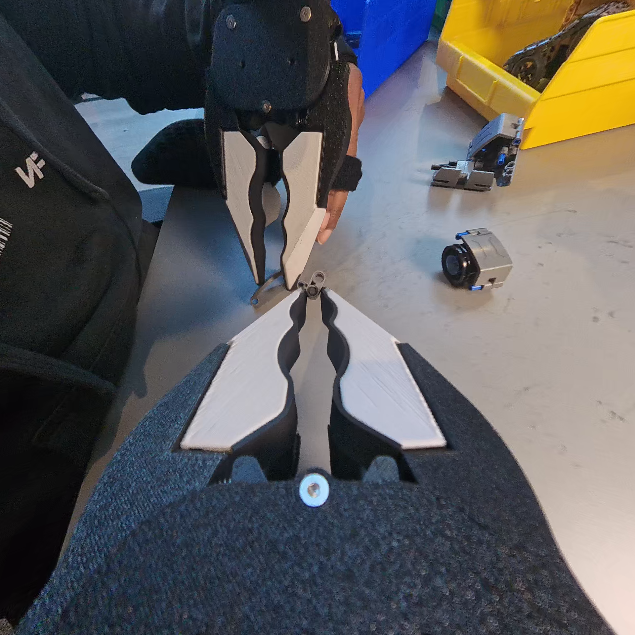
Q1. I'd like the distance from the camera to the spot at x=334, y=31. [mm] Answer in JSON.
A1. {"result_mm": 140}

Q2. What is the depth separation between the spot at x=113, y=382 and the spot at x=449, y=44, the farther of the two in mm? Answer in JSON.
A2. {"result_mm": 133}

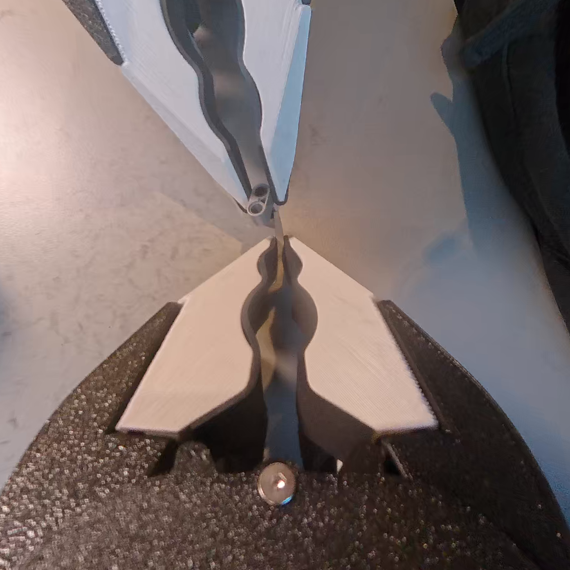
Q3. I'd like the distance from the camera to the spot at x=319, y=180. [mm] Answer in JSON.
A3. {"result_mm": 167}

